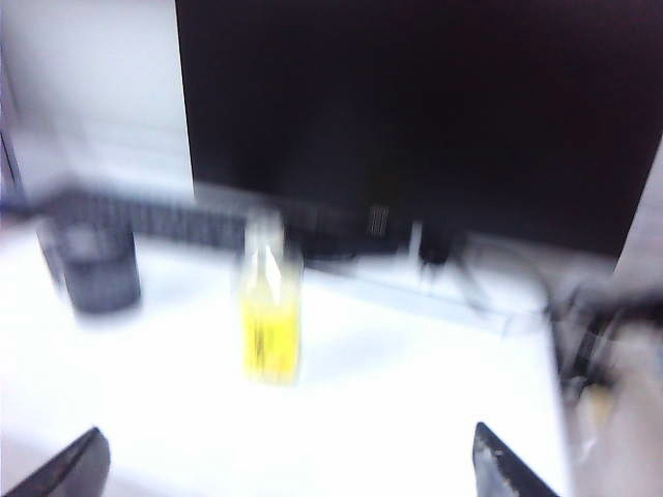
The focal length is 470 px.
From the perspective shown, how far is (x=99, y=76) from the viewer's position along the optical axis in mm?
758

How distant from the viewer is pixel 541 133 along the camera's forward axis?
0.483m

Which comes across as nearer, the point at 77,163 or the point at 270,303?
the point at 270,303

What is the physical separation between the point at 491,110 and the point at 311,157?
0.707ft

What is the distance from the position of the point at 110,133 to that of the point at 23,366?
0.454 m

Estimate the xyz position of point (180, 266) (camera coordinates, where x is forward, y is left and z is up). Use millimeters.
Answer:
(626, 208, -26)

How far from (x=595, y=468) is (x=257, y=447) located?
1.079ft

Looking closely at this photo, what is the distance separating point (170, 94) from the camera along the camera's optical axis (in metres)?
0.733

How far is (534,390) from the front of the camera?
46.5 centimetres

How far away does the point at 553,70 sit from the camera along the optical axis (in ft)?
1.495

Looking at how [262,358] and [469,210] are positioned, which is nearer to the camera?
[262,358]

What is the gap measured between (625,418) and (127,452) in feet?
1.647

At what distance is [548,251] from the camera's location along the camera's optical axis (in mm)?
538

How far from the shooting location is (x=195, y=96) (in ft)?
1.970

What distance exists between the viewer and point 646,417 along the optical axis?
0.517 meters

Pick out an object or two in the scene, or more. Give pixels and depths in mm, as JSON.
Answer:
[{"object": "bottle", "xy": [272, 326], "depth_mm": 405}]

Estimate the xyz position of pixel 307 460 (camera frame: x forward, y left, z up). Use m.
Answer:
(0.383, 0.025, -0.173)

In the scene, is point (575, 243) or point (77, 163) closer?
point (575, 243)
